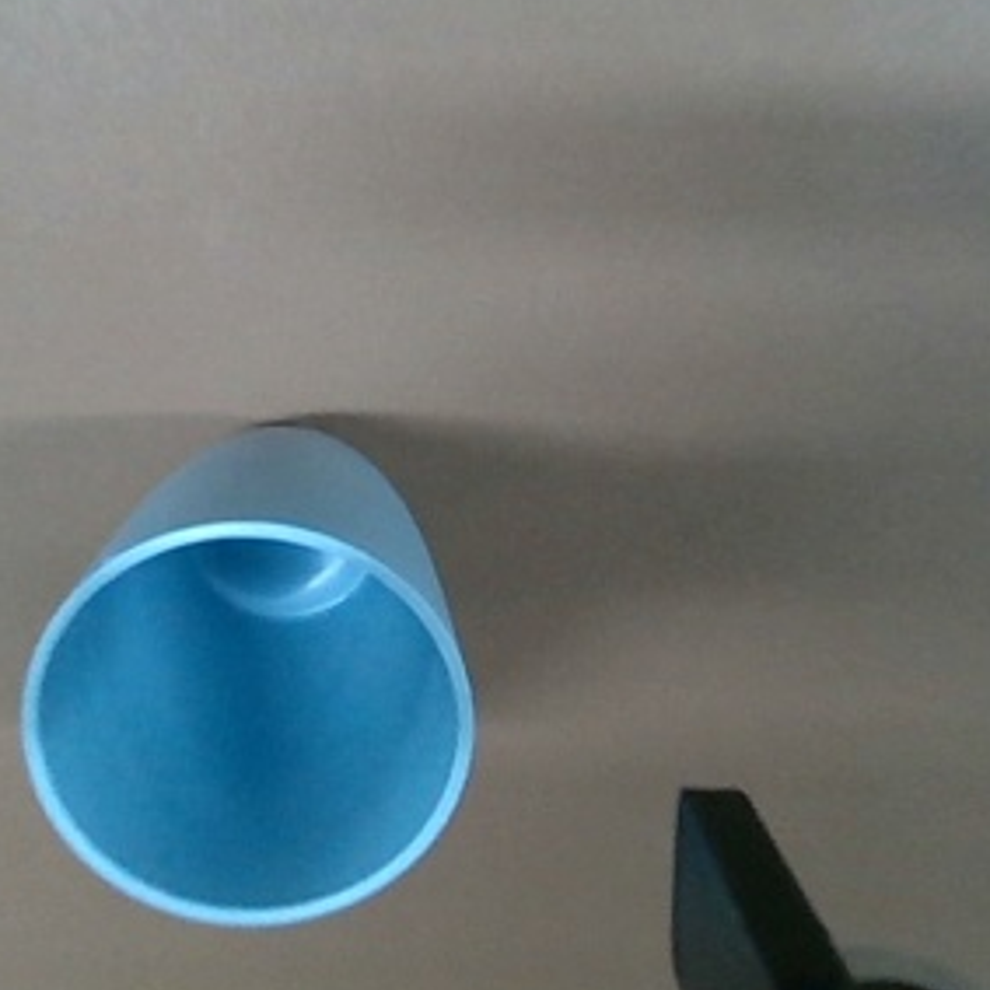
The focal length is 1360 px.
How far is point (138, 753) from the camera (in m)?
0.278
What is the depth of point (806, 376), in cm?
32.6
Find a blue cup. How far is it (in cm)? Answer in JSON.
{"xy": [250, 722], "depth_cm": 30.3}
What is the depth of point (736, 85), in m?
0.310
